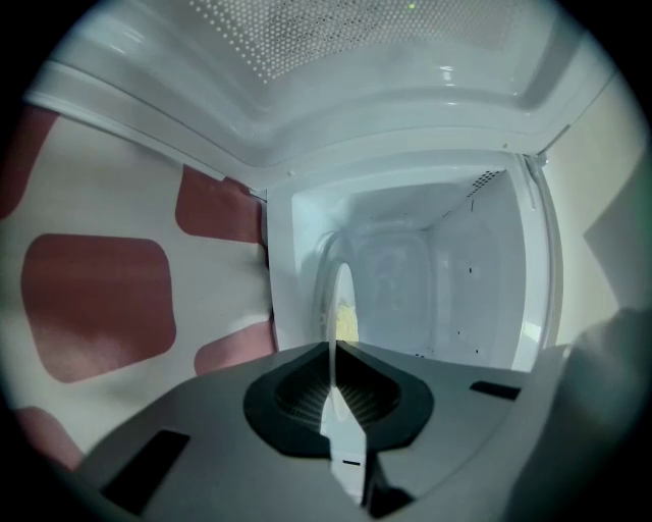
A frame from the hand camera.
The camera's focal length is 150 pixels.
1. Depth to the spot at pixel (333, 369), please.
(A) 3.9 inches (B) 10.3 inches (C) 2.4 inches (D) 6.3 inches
A
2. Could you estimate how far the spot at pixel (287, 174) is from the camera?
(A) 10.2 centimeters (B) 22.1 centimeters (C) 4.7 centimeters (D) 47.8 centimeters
A
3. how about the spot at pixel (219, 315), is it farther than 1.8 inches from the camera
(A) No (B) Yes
B
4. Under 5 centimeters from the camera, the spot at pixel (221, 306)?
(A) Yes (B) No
B
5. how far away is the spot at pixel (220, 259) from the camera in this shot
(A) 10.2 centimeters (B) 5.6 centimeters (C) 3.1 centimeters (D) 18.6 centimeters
A
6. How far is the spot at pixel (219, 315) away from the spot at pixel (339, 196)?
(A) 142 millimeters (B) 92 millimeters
A
